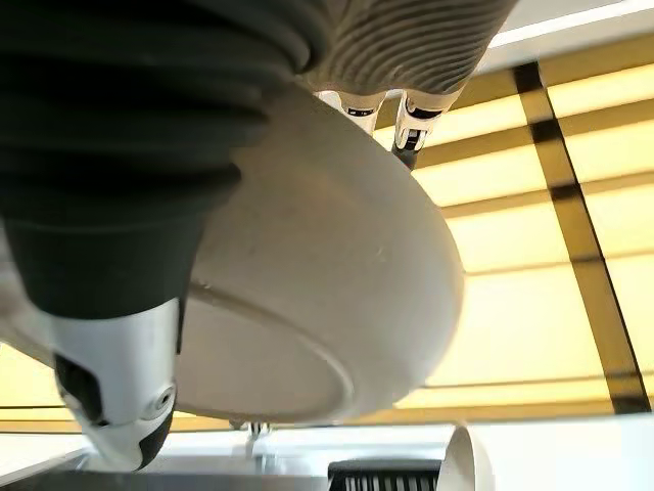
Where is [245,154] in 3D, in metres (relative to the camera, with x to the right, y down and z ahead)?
(-0.015, -0.023, 0.071)

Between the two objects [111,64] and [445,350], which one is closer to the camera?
[111,64]

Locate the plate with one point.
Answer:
[337,287]

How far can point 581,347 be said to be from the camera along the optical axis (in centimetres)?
56.9

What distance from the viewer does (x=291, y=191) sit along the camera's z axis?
74 millimetres

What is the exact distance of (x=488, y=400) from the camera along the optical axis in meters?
0.584

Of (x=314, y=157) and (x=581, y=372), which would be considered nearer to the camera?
(x=314, y=157)

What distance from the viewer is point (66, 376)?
0.216 ft

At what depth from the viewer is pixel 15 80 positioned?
41 mm

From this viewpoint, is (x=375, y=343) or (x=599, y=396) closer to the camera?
(x=375, y=343)

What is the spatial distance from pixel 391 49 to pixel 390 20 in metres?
0.010

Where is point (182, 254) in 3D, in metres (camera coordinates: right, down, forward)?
(-0.025, -0.001, 0.062)

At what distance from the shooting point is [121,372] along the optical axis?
68 mm

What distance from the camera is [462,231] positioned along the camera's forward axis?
27.56 inches

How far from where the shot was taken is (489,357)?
60.2cm

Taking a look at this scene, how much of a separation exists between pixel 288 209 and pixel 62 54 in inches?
1.80

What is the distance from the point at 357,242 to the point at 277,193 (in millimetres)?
25

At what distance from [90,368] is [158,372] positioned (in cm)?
1.4
